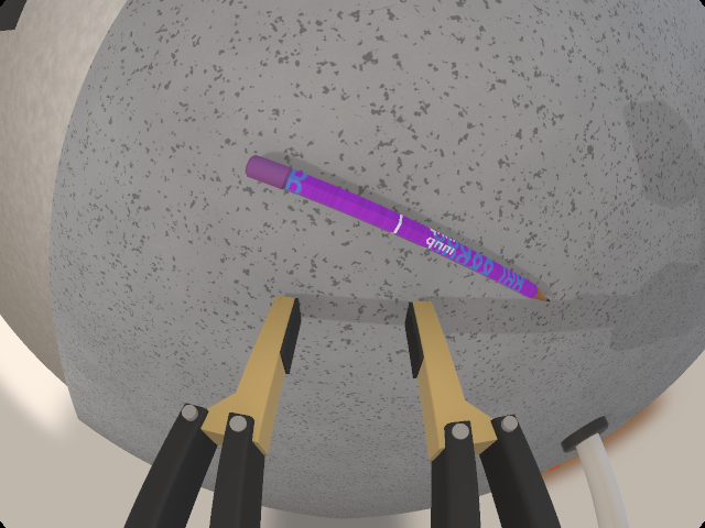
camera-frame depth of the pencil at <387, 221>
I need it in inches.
3.2 inches.
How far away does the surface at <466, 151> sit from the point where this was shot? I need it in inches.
3.0 inches.
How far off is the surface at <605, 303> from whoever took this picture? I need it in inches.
4.4 inches.
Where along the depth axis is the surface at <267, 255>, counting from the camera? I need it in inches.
3.8 inches.
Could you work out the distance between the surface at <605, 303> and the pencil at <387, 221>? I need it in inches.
5.9 inches.
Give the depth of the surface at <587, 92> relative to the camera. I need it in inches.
2.3 inches.
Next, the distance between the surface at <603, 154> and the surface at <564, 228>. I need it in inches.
1.5 inches.
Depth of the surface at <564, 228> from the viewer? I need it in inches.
3.5 inches.
